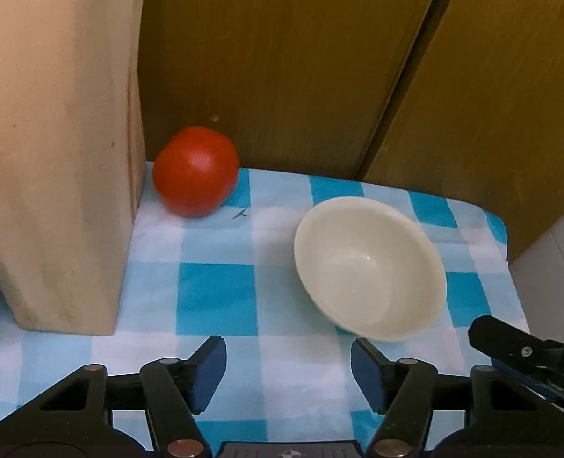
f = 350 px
Operator: Find a blue-and-white checked tablecloth and give the pixel. If it isn't there, say 'N/A'.
Robot: x=217, y=294
Operator: From the camera's point of view, is point x=520, y=114 or point x=220, y=13 farther away?
Robot: point x=520, y=114
Operator: Give me the range from the camera to point x=524, y=72. Report lengths in inches. Just the number.
Robot: 9.4
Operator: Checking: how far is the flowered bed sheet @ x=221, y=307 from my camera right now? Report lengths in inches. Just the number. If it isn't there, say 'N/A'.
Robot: N/A
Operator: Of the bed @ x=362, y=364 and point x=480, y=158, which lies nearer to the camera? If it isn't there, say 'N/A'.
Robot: N/A
